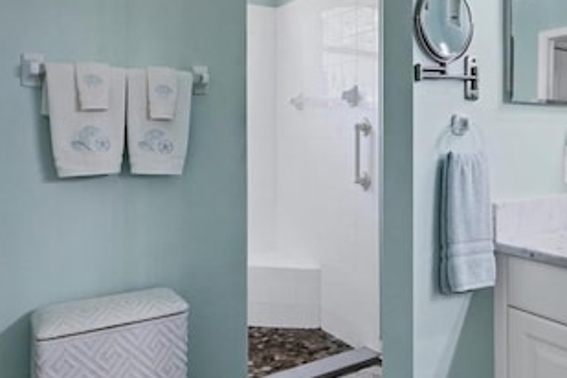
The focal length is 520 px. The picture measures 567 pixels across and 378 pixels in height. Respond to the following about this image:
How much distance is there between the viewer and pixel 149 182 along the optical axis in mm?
2234

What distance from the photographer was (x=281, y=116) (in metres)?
3.77

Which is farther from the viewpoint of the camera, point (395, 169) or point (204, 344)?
point (204, 344)

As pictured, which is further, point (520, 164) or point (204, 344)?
point (204, 344)

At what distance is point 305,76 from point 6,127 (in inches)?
74.7

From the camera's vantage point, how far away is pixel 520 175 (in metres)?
1.59

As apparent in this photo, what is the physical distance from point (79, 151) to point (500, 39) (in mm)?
1538

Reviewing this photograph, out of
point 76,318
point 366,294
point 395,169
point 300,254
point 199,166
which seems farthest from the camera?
point 300,254

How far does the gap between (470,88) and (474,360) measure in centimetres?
80

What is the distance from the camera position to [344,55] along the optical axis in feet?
9.79

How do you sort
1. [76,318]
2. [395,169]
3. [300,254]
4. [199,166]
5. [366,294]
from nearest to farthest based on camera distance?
[395,169] → [76,318] → [199,166] → [366,294] → [300,254]

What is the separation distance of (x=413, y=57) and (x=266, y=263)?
2395 mm

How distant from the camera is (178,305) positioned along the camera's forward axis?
81.3 inches

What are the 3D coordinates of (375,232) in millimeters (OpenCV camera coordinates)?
(517, 226, 2844)

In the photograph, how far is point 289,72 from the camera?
11.8 ft

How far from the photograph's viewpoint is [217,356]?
8.05ft

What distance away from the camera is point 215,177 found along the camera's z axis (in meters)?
2.37

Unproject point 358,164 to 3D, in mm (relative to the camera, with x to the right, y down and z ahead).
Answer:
(439, -148, 2903)

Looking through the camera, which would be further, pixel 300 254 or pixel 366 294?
pixel 300 254

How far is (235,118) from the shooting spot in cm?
238

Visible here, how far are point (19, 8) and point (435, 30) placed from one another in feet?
4.96

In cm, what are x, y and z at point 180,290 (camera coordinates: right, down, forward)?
(-42, 42, 235)

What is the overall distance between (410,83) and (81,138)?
1269mm
